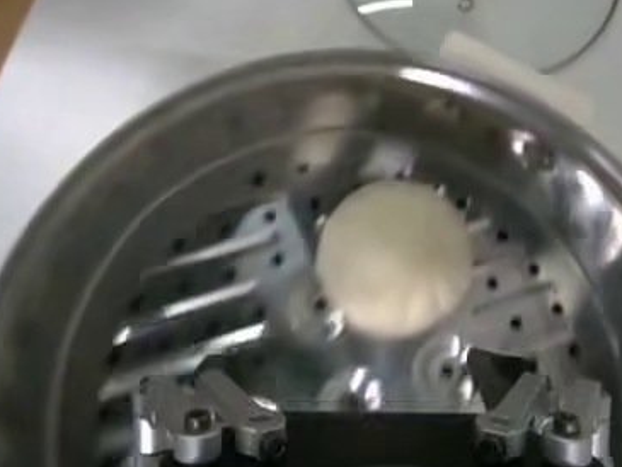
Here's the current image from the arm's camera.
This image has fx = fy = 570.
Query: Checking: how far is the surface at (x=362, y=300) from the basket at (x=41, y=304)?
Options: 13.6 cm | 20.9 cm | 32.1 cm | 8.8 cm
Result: 13.6 cm
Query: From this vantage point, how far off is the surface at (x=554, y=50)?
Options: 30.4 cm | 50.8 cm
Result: 50.8 cm
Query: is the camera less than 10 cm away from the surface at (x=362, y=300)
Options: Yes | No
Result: No
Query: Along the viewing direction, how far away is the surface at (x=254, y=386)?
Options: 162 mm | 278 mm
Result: 278 mm
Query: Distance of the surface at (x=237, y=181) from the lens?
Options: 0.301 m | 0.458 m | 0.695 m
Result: 0.301 m
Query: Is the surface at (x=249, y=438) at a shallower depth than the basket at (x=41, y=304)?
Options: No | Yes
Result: Yes
